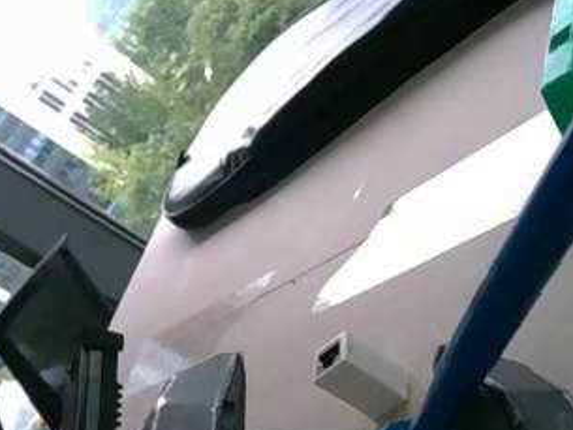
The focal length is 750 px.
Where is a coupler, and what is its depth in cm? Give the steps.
Position in the image: (361, 376)
Endpoints: (348, 404), (379, 355)
Apparent size = √((379 - 348)² + (404 - 355)²) = 58 px
Real size ≈ 2.3 cm
Depth = focal length × real size / apparent size = 750 × 2.3 / 58 = 29.7 cm
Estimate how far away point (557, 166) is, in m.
0.063
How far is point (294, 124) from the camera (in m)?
0.551
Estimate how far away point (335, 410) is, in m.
0.330
